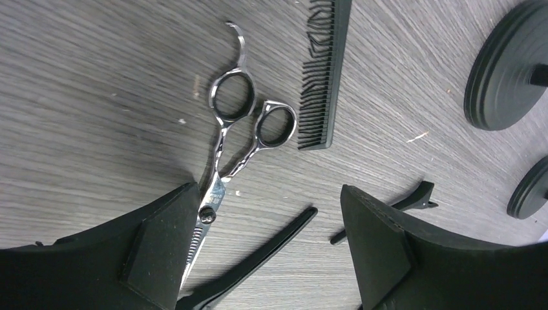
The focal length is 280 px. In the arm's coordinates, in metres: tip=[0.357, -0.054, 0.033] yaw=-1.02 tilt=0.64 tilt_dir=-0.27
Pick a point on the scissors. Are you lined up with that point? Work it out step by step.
Scissors: pixel (212, 199)
Where the gripper would land if it went straight down: (251, 173)
Offset right in the picture ≈ -0.025 m
Offset up in the picture ≈ -0.010 m
Picture right, in the arm's axes = (cos(yaw), sin(yaw)) = (cos(-1.02), sin(-1.02)) = (0.523, -0.852)
Picture up, in the arm's axes = (-sin(yaw), cos(yaw)) = (0.852, 0.523)
Move = offset right × picture right + offset up × picture up = -0.025 × (0.523, -0.852) + (-0.010) × (0.852, 0.523) = (-0.022, 0.016) m
Target = tip + move = (0.357, -0.054) + (-0.022, 0.016) = (0.335, -0.038) m
Distance to move = √((-0.022)² + 0.016²) = 0.027 m
Lined up (within 0.02 m)? 0.027 ≥ 0.02, so no
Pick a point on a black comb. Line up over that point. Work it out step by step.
Black comb: pixel (327, 20)
Where the gripper would land if it went straight down: (251, 173)
Offset right in the picture ≈ 0.045 m
Offset up in the picture ≈ 0.081 m
Picture right, in the arm's axes = (cos(yaw), sin(yaw)) = (cos(-1.02), sin(-1.02)) = (0.523, -0.852)
Picture up, in the arm's axes = (-sin(yaw), cos(yaw)) = (0.852, 0.523)
Move = offset right × picture right + offset up × picture up = 0.045 × (0.523, -0.852) + 0.081 × (0.852, 0.523) = (0.093, 0.004) m
Target = tip + move = (0.357, -0.054) + (0.093, 0.004) = (0.450, -0.050) m
Distance to move = √(0.093² + 0.004²) = 0.093 m
Lined up before moving (within 0.02 m)? 0.093 ≥ 0.02, so no
